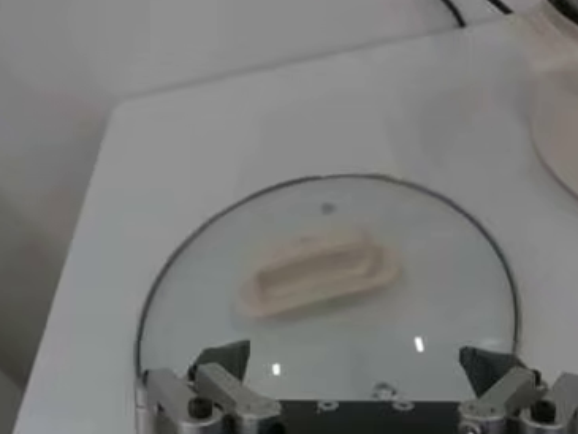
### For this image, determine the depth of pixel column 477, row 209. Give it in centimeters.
Approx. 42.8 cm.

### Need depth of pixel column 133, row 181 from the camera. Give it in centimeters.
Approx. 54.4 cm.

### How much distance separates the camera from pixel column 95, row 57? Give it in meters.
Approx. 0.631 m.

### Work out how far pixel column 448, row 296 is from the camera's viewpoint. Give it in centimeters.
Approx. 36.5 cm.

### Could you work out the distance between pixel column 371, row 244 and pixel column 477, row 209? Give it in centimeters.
Approx. 12.6 cm.

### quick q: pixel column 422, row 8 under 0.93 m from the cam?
Yes.

